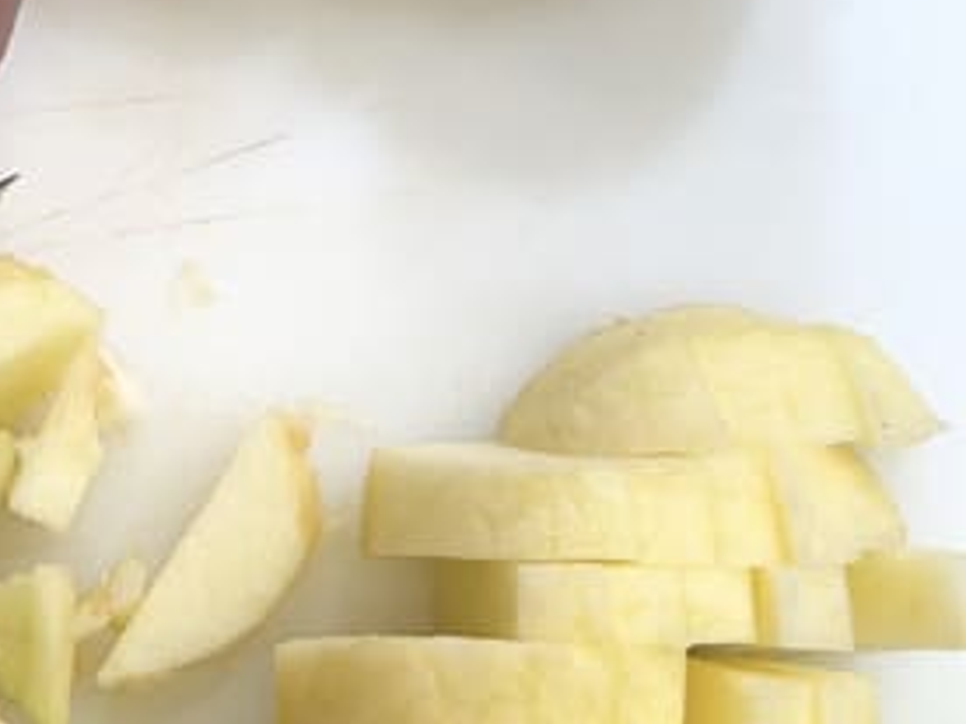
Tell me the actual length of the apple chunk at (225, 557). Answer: 0.037 meters
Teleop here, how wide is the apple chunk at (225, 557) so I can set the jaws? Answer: 0.014 meters
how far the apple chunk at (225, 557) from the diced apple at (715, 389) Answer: 0.062 meters
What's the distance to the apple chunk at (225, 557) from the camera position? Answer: 0.460 meters
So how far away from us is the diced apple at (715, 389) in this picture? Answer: 0.455 meters
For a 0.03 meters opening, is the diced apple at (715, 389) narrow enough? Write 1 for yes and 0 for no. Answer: 1
